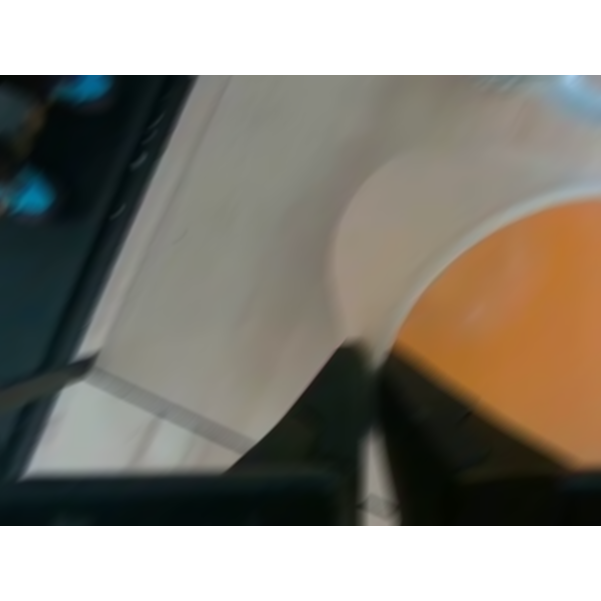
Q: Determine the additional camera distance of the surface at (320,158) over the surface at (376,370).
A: roughly 108 mm
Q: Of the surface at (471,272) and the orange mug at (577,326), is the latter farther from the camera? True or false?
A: false
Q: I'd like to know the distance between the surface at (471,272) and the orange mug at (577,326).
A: roughly 37 mm
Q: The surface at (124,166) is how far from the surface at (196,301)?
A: roughly 90 mm
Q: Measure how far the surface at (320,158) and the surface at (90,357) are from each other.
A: roughly 124 mm
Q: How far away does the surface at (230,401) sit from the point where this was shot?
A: roughly 207 mm
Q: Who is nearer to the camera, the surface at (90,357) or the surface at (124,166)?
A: the surface at (90,357)
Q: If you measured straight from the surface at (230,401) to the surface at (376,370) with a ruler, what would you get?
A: roughly 124 mm
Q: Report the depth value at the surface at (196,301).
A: roughly 206 mm
